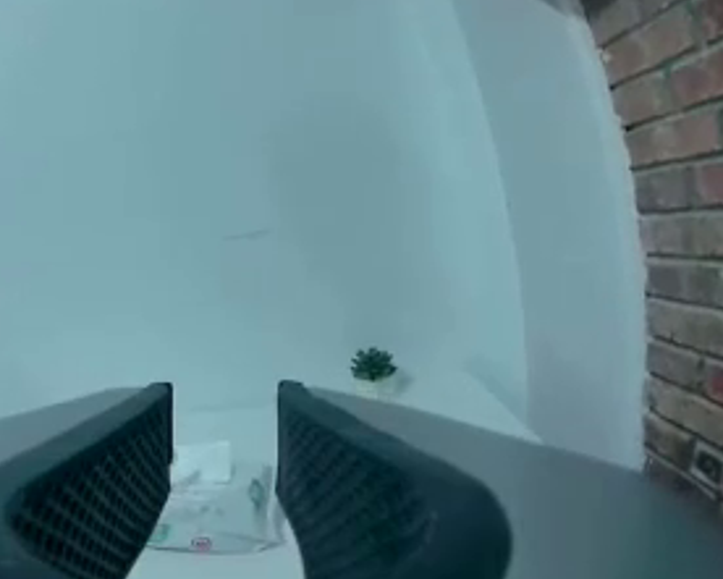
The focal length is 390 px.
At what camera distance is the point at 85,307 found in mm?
610

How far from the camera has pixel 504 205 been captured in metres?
0.54

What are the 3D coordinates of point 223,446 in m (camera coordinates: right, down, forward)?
(-0.157, 0.200, 0.471)

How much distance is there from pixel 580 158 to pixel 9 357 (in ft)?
3.44

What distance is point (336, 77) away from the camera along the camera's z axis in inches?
23.98

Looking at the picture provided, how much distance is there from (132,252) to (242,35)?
1.437 ft

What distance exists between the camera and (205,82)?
57.4 centimetres

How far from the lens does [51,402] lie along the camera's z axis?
0.63 meters

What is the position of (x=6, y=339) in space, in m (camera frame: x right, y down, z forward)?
(-0.680, 0.142, 0.596)

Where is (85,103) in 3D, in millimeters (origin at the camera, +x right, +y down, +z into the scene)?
(-490, -327, 542)

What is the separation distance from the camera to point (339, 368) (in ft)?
2.26

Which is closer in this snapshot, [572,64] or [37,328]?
[572,64]

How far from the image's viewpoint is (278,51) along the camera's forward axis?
586mm

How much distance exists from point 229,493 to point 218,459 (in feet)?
0.22

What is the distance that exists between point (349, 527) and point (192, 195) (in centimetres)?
62.3

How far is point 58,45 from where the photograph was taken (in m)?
0.51

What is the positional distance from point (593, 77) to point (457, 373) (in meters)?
0.49

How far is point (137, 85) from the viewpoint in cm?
55.4

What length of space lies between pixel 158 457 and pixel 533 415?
586mm

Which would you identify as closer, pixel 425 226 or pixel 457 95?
pixel 457 95

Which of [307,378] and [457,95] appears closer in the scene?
[457,95]
